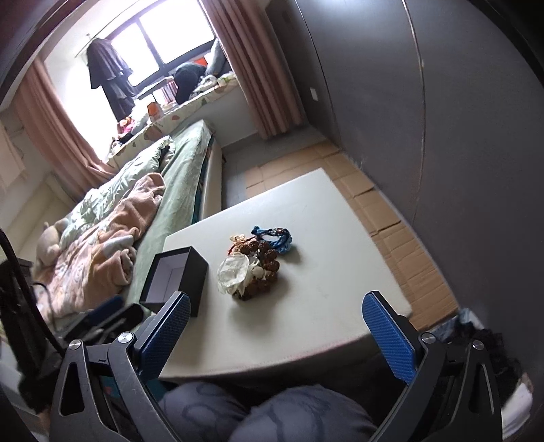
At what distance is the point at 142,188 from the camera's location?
0.704m

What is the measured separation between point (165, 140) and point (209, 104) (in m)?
0.688

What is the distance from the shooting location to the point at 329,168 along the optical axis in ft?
3.918

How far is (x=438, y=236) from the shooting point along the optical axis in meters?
0.564

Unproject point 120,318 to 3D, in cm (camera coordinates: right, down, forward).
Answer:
(-12.7, 6.9, 12.7)

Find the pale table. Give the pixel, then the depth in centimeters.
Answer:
[323,271], 30.0 centimeters

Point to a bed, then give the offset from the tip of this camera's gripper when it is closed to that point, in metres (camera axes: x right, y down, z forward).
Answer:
(176, 191), offset (-0.374, -0.198, 0.590)

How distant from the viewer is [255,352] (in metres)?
0.253

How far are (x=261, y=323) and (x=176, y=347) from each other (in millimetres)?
164

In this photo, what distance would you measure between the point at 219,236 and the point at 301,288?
0.744 feet

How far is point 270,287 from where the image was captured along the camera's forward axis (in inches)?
12.47

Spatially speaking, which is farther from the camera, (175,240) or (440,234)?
(440,234)

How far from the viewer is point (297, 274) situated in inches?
12.44

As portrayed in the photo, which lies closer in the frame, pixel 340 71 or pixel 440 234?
pixel 440 234

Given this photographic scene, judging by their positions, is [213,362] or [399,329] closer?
[399,329]

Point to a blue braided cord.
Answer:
(275, 236)

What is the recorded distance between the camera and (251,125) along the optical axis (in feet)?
5.603

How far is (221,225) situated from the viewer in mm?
464

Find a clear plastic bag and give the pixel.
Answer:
(234,273)

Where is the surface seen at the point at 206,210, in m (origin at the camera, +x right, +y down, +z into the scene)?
(-0.308, -0.106, 0.900)

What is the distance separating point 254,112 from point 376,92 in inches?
45.58
